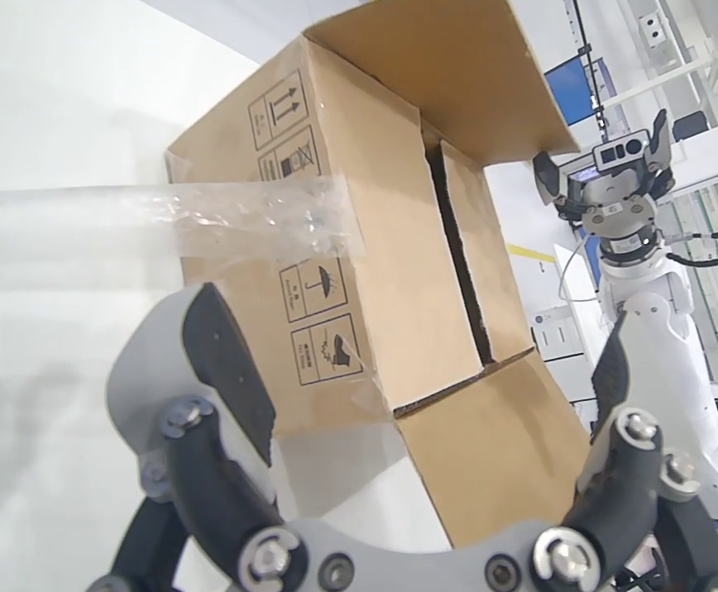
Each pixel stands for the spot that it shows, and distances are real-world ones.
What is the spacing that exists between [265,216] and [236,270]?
86mm

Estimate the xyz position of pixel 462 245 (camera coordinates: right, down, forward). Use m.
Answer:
(0.099, -0.049, 0.367)

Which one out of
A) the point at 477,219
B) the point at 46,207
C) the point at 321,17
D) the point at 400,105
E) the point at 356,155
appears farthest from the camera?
the point at 321,17

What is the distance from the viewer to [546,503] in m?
0.242

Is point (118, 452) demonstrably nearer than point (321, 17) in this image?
Yes

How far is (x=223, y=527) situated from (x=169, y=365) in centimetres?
3.5

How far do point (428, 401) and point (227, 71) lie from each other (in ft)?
1.237

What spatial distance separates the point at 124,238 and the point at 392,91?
22.2 cm

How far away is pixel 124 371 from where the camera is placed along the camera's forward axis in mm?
87

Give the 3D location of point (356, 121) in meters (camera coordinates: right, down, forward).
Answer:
(-0.001, -0.112, 0.255)

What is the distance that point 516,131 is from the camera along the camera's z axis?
1.185ft

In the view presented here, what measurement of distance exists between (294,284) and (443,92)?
19.6 cm

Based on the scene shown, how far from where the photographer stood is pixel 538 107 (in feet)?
1.024

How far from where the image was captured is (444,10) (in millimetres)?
218

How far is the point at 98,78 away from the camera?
30.8cm

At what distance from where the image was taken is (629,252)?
393 mm

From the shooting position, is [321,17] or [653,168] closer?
[653,168]

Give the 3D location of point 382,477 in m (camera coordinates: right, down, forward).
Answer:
(0.025, 0.194, 0.420)

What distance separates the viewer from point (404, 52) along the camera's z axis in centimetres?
25.8

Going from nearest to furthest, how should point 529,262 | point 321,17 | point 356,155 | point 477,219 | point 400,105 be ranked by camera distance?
point 356,155, point 400,105, point 477,219, point 321,17, point 529,262

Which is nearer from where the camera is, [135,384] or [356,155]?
[135,384]

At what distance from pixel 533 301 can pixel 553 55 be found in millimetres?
2167

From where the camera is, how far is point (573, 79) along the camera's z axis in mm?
3435
